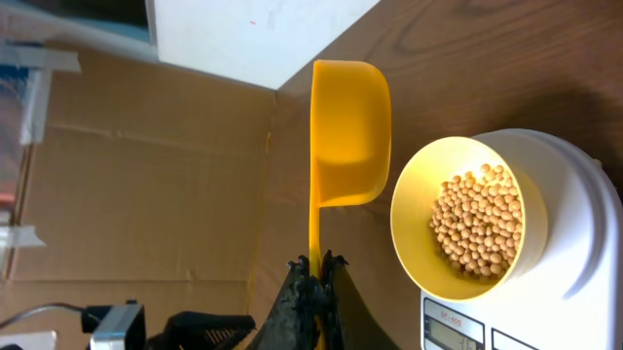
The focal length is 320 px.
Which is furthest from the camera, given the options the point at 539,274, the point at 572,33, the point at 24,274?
the point at 24,274

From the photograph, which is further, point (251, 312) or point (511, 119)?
point (251, 312)

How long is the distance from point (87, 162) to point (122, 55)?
30.3 centimetres

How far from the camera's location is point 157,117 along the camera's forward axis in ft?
2.889

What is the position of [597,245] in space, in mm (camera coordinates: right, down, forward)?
(175, 44, 190)

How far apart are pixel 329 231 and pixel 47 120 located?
2.513ft

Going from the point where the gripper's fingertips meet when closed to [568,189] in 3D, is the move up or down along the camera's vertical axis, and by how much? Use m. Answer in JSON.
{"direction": "up", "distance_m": 0.025}

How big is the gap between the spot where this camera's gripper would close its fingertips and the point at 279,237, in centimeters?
71.2

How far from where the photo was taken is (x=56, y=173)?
2.589 feet

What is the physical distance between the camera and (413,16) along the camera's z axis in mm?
430

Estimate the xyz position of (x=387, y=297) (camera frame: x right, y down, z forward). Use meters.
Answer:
(0.101, 0.157, 0.399)

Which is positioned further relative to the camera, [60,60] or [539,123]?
[60,60]

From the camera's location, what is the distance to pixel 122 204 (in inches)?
33.14

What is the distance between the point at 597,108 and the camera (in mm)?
225

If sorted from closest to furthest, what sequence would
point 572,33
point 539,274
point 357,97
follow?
point 357,97 → point 539,274 → point 572,33

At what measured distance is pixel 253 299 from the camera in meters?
0.917

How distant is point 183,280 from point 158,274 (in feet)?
0.231

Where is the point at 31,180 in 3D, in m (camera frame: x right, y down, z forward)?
(-0.681, 0.018, 0.770)

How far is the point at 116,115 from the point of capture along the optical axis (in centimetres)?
84.2

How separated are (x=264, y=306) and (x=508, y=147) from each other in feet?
2.447

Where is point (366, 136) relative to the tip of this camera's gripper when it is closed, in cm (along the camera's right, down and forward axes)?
(2.0, -4.7, 1.4)

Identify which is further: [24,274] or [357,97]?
[24,274]

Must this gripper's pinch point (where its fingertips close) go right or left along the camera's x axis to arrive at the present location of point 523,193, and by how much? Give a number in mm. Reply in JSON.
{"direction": "right", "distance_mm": 127}

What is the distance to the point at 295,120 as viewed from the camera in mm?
806

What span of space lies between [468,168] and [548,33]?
132mm

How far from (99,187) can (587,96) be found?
96.3cm

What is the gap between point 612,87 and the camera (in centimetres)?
21.8
